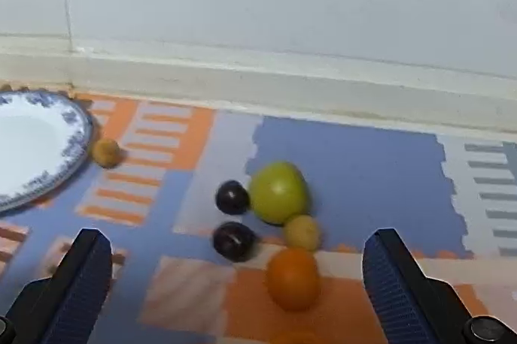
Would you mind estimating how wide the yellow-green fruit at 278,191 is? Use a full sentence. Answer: The yellow-green fruit at 278,191 has a width of 0.046 metres.
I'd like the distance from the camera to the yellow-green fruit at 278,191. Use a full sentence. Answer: The yellow-green fruit at 278,191 lies at roughly 0.339 metres from the camera.
